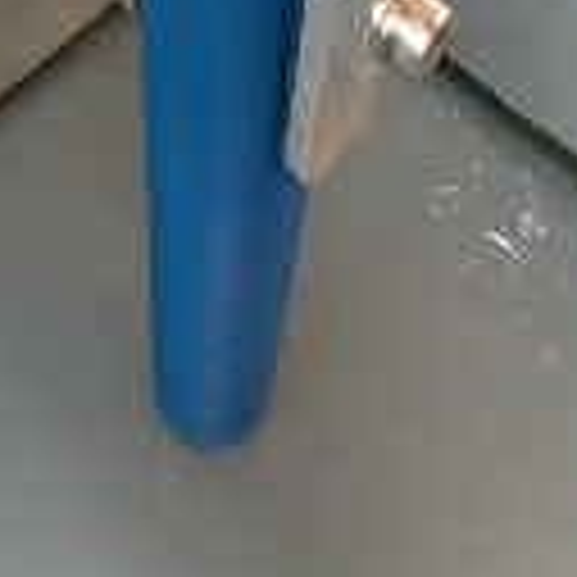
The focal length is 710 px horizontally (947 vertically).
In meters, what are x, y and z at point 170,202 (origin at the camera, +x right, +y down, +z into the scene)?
(-0.027, -0.015, 0.160)

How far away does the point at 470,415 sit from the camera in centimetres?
25.0

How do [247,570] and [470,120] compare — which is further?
[470,120]

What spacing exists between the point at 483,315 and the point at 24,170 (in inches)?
7.07

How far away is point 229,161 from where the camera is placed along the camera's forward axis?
144 mm

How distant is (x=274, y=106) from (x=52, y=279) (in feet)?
0.479

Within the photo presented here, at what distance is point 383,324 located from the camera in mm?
261

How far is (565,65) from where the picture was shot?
0.953 feet

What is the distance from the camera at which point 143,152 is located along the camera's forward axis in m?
0.281

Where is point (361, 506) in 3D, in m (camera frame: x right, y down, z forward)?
(0.022, 0.051, 0.233)

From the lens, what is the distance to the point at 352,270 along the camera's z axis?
270mm

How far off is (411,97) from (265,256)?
0.526 ft

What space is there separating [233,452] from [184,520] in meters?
0.023

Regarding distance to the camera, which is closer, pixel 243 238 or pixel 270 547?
pixel 243 238

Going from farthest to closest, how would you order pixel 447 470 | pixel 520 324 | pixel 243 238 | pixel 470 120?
1. pixel 470 120
2. pixel 520 324
3. pixel 447 470
4. pixel 243 238

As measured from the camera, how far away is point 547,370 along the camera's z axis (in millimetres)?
261

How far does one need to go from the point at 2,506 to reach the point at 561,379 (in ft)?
0.619

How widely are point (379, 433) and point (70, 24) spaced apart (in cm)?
18.0

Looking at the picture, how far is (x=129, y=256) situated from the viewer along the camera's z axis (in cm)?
26.2

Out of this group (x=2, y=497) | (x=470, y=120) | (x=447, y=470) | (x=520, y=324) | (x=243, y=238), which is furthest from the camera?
(x=470, y=120)

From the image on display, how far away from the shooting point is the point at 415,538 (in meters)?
0.231

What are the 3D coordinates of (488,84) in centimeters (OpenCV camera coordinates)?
(8.2, -6.4, 30.4)

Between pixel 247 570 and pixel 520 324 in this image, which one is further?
pixel 520 324
